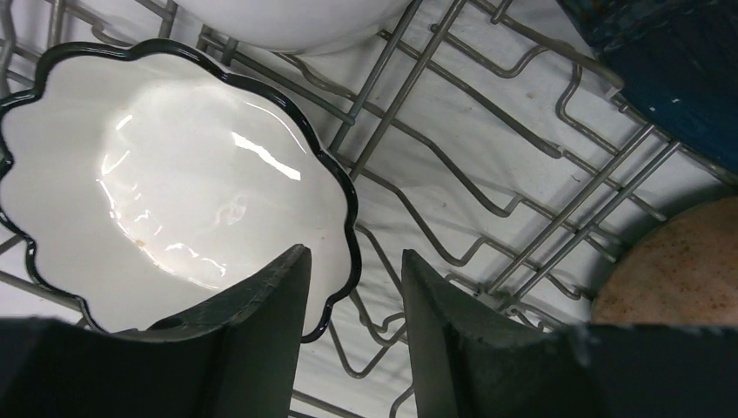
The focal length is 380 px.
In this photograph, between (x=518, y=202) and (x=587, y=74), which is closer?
(x=587, y=74)

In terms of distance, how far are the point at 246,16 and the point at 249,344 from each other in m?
0.096

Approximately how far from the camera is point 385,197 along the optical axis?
19.5cm

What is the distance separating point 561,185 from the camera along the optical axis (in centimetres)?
18.6

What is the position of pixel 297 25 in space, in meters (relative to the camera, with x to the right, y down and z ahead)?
(-0.022, -0.059, 0.117)

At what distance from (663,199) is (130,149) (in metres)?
0.258

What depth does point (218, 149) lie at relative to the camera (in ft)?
0.567

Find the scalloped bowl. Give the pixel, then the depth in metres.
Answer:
(174, 192), 0.184 metres

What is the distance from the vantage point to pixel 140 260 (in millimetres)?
189

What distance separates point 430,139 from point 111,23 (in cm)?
14.8

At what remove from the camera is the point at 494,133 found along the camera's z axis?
0.578 feet

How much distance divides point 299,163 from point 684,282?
0.575 ft

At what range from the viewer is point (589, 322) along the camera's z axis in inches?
8.47

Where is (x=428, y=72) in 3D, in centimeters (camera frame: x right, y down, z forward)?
(2.7, -6.2, 16.4)

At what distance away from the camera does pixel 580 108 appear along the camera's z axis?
16.8 centimetres

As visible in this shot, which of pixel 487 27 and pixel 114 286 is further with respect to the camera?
pixel 114 286

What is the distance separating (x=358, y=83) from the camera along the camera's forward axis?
16.7 cm

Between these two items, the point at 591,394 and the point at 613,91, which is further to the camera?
the point at 613,91

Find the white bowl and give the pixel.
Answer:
(287, 16)
